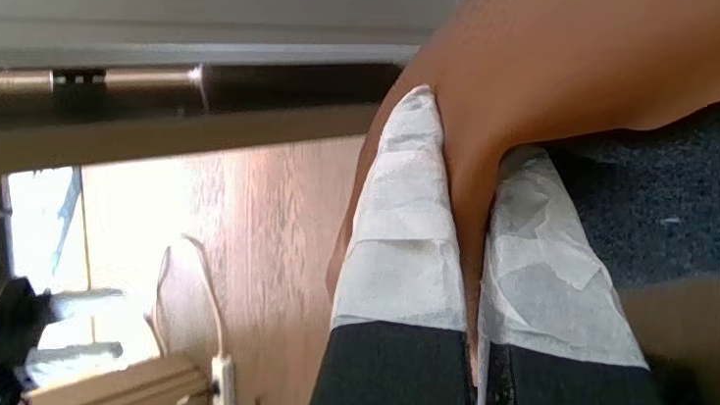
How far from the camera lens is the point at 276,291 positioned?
1.346 metres

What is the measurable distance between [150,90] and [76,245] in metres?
1.938

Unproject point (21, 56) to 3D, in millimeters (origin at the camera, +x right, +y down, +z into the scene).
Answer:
(-280, -121, 527)

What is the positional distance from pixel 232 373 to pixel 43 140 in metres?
1.030

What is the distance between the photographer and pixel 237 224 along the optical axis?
56.56 inches

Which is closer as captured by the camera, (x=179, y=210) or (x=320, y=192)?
(x=320, y=192)

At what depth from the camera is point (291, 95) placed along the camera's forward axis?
2.656ft

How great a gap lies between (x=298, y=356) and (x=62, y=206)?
1617 mm

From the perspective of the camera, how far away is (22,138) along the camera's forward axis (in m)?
0.606

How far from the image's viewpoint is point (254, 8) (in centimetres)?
59.5

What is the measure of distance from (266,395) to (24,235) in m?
2.177

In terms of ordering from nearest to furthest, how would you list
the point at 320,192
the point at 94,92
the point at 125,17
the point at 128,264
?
the point at 125,17 → the point at 94,92 → the point at 320,192 → the point at 128,264

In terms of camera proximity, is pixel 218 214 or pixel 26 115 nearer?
pixel 26 115

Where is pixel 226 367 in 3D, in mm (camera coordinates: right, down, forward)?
(-312, 383, 1535)

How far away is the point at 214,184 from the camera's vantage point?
1.513 m

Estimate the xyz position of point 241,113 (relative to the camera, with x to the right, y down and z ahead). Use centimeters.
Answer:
(-13.7, -10.5, 73.9)

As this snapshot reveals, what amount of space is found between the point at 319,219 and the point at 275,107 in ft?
1.452

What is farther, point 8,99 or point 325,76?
point 325,76

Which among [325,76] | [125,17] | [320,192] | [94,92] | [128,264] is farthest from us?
[128,264]

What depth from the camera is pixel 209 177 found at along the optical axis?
1.528 m

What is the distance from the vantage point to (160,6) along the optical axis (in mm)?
541

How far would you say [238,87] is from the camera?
78.3 centimetres

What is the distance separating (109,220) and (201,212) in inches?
27.43
